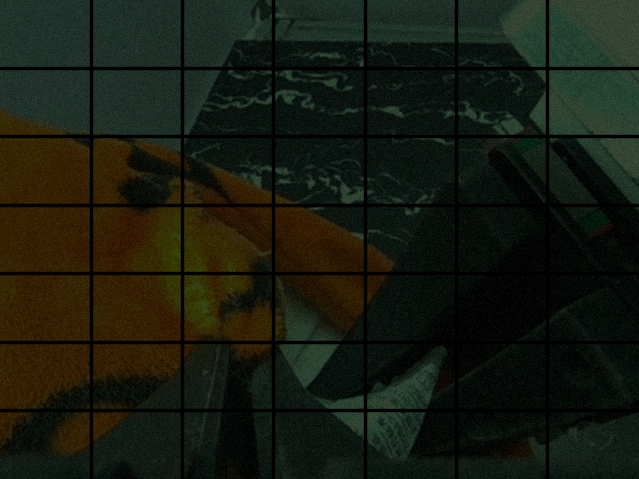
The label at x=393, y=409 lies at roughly 167 mm from the camera.
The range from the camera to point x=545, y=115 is 163 mm.
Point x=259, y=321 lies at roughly 131 mm from the camera.
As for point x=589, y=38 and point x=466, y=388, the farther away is point x=466, y=388.
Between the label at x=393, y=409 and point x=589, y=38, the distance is 100 mm.
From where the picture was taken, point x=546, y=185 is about 149 mm away.
